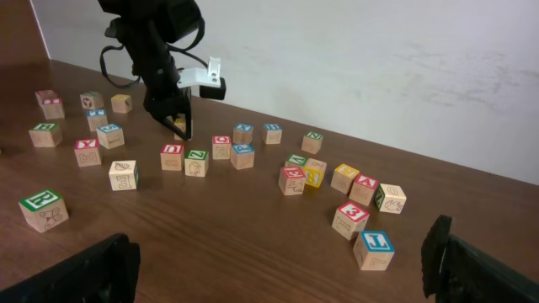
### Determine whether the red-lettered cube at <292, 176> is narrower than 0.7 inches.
No.

